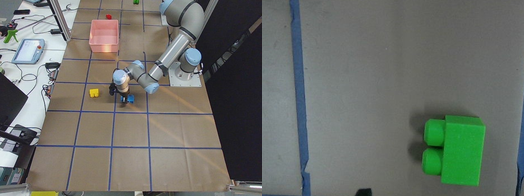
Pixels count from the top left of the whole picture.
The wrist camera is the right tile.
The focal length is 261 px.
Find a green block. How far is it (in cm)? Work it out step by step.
Position in the image: (456, 150)
Opposite edges: (450, 183), (456, 115)
Size in pixels = √((456 − 450)² + (183 − 115)²) = 68 px
Real size ≈ 6.8 cm
Distance from the camera = focal length × real size ÷ size in pixels = 261 × 6.8 ÷ 68 = 26.1 cm
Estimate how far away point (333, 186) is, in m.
0.298
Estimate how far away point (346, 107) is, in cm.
27.8
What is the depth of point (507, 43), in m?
0.262
